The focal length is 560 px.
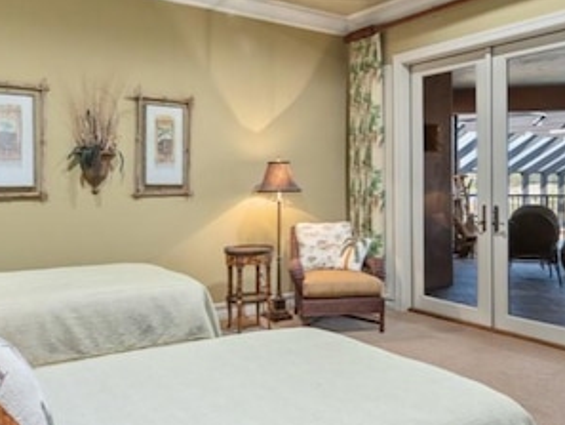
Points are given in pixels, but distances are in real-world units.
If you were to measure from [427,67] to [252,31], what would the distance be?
1675 millimetres

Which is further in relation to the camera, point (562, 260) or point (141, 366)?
point (562, 260)

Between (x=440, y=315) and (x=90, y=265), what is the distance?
10.1 ft

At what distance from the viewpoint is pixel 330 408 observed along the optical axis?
1438mm

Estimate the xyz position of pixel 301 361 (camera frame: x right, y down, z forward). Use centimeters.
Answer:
(7, 48, 184)

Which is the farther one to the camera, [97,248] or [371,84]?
[371,84]

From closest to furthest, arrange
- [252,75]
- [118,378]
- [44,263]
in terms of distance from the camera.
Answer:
[118,378] → [44,263] → [252,75]

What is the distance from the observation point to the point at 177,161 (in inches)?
186

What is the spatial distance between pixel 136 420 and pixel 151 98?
3.53 metres

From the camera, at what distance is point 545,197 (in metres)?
4.30

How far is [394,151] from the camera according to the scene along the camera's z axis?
536 cm

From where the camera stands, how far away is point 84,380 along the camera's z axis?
1751 millimetres

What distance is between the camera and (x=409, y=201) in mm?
5321

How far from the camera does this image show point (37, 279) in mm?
3362

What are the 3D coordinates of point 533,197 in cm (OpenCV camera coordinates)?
(203, -13, 437)

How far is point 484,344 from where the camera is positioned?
14.1 ft

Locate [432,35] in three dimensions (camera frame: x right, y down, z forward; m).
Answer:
(1.37, -1.61, 4.89)

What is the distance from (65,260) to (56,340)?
162 centimetres

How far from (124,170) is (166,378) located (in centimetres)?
302

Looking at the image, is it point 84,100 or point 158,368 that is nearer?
point 158,368

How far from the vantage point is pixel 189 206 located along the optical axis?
4834 mm

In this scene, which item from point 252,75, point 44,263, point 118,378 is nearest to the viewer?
point 118,378

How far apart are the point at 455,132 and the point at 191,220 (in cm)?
249
